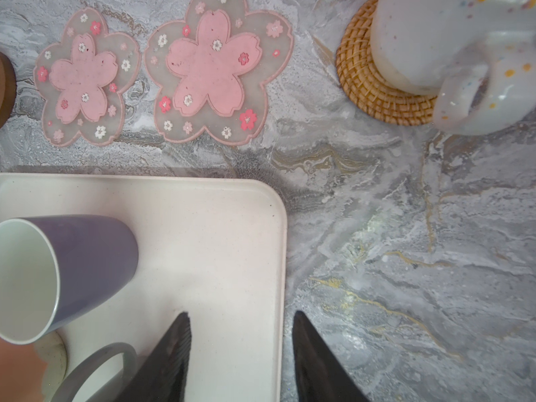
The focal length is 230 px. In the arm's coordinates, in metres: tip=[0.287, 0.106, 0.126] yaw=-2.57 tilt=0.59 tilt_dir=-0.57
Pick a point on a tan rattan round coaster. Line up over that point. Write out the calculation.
Tan rattan round coaster: pixel (390, 105)
Where the gripper would land: (270, 263)
Error right in the picture ≈ 0.096 m
Error up in the picture ≈ 0.121 m
Picture right, in the arm's axes = (cos(yaw), sin(yaw)) = (cos(-2.57), sin(-2.57)) = (-0.841, -0.541)
Picture up, in the arm's axes = (-sin(yaw), cos(yaw)) = (0.541, -0.841)
Move = error right · picture right + error up · picture up = 0.096 · (-0.841, -0.541) + 0.121 · (0.541, -0.841) = (-0.015, -0.154) m
Goal = tip + move = (0.287, 0.106) + (-0.015, -0.154) = (0.272, -0.048) m
Length of the move = √((-0.015)² + (-0.154)²) = 0.155 m
Lined up before moving (within 0.02 m)? 0.155 ≥ 0.02, so no
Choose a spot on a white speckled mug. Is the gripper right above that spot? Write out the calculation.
White speckled mug: pixel (440, 44)
Where the gripper would land: (270, 263)
Error right in the picture ≈ 0.094 m
Error up in the picture ≈ 0.122 m
Picture right, in the arm's axes = (cos(yaw), sin(yaw)) = (cos(-2.57), sin(-2.57)) = (-0.841, -0.541)
Picture up, in the arm's axes = (-sin(yaw), cos(yaw)) = (0.541, -0.841)
Move = error right · picture right + error up · picture up = 0.094 · (-0.841, -0.541) + 0.122 · (0.541, -0.841) = (-0.013, -0.153) m
Goal = tip + move = (0.287, 0.106) + (-0.013, -0.153) = (0.274, -0.047) m
Length of the move = √((-0.013)² + (-0.153)²) = 0.154 m
Lined up (within 0.02 m)? 0.154 ≥ 0.02, so no
